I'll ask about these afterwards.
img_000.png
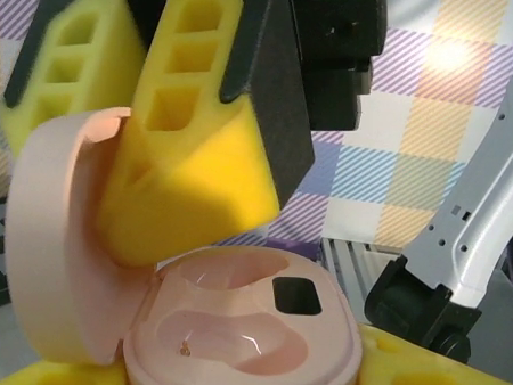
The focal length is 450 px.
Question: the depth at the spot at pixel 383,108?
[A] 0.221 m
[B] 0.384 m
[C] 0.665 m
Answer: [C]

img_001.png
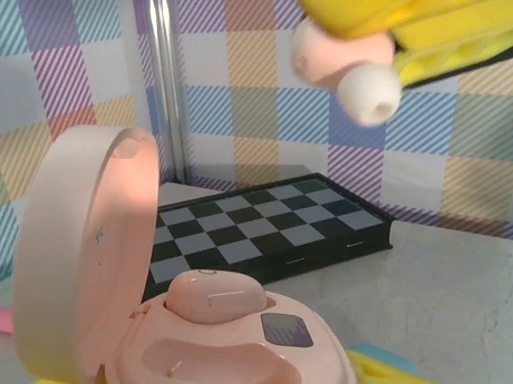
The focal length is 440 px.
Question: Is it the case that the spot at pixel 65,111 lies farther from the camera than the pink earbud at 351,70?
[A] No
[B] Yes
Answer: [B]

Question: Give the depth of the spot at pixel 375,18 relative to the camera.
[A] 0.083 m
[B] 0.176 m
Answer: [A]

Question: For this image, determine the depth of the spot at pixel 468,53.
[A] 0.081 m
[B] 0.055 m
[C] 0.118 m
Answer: [C]

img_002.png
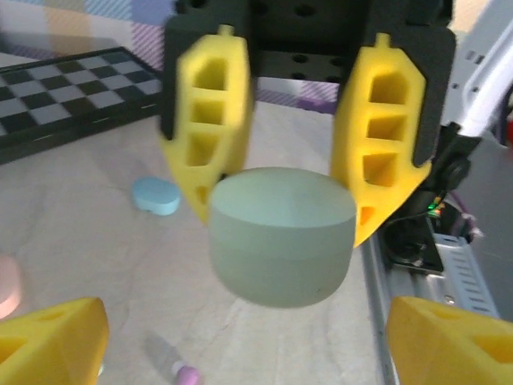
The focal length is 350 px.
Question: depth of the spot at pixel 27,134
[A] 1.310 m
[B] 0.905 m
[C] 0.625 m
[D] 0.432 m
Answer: [D]

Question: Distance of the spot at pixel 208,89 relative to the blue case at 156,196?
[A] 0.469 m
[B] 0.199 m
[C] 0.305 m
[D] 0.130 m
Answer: [C]

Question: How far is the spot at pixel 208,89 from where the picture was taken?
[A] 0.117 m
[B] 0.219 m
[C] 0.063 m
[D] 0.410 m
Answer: [A]

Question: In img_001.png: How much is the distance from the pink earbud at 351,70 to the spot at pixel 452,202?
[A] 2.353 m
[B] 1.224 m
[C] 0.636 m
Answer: [C]

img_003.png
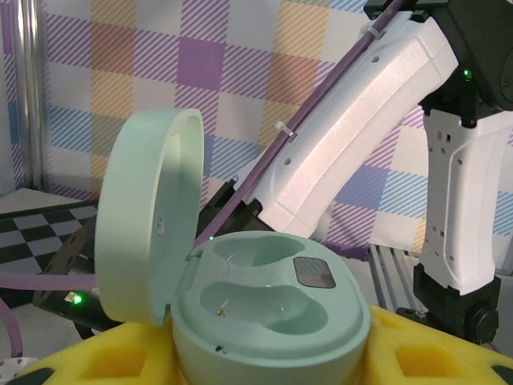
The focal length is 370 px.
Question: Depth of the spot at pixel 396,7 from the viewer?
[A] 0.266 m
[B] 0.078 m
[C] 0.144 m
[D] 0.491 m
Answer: [A]

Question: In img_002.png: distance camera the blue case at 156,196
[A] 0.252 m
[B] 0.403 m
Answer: [B]

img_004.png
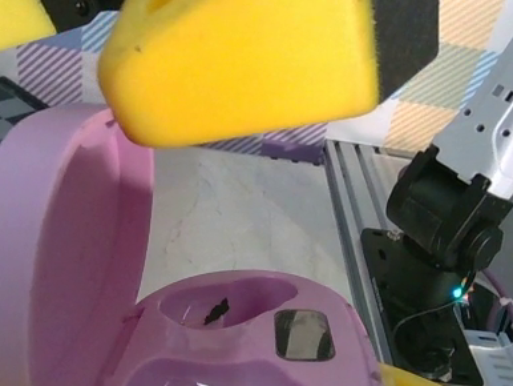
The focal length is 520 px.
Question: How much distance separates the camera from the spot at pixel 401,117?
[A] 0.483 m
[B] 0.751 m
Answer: [B]

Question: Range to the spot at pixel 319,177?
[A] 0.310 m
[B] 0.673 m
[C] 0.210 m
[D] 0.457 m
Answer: [B]

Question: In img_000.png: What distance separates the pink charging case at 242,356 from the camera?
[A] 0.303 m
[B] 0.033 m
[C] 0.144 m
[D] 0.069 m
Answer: [D]

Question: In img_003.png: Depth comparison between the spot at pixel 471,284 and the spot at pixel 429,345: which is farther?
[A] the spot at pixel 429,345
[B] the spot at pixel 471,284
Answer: [B]

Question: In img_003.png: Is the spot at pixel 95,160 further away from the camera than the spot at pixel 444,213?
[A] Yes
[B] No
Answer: [A]

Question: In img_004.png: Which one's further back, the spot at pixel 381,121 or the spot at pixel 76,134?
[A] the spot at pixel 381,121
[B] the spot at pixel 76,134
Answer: [A]

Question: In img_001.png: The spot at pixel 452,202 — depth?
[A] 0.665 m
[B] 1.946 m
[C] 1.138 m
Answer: [A]

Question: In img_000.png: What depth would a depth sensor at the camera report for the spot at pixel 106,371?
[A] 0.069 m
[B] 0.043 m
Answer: [A]

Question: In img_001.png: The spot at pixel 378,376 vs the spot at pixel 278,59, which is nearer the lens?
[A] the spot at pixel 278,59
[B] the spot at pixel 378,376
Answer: [B]

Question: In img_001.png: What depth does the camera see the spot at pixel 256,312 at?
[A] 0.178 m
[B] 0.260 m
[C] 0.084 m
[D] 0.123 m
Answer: [C]

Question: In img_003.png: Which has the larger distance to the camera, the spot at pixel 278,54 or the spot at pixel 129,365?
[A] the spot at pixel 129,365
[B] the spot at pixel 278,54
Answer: [B]

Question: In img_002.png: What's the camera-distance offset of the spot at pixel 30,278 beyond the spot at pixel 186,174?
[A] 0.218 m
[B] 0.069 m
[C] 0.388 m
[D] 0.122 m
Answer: [A]

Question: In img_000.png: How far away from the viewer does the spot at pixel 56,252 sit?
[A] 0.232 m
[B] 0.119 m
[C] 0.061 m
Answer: [C]

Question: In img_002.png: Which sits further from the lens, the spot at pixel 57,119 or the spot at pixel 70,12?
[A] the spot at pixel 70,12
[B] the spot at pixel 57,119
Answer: [A]

